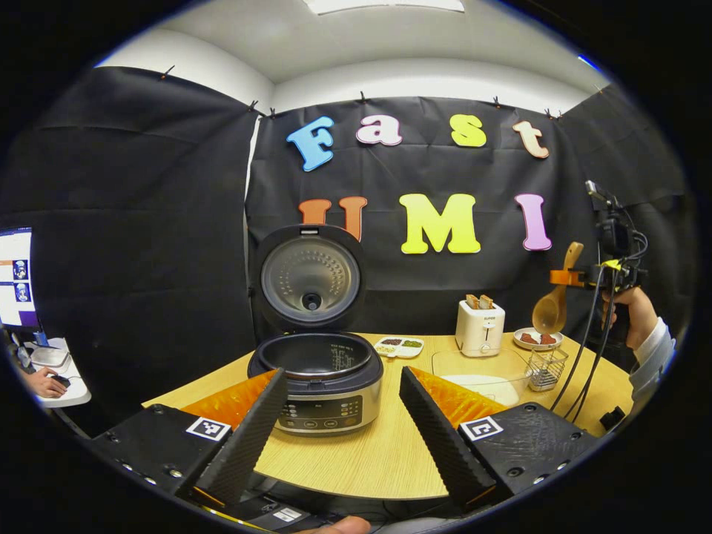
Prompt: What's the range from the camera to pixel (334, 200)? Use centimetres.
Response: About 101.7 centimeters.

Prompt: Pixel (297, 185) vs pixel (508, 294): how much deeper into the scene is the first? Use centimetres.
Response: About 19.5 centimeters.

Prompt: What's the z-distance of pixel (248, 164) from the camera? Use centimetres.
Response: About 106.7 centimeters.

